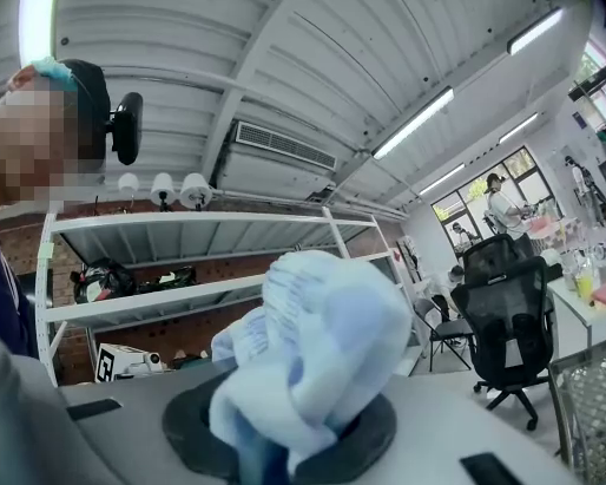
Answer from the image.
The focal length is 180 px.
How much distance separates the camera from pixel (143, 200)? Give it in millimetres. Approximately 1302 mm
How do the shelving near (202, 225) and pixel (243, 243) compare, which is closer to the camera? The shelving near (202, 225)
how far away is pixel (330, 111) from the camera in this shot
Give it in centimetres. Approximately 167.5 cm
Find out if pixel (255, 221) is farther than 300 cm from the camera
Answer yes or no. No
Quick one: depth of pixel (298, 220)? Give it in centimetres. Approximately 136.4 cm
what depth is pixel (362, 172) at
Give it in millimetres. Approximately 2954 mm
